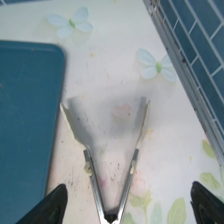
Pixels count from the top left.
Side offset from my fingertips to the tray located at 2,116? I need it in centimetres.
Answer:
Roughly 22.4 cm left for the tray located at 2,116.
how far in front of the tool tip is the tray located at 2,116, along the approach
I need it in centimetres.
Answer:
Approx. 14.7 cm.
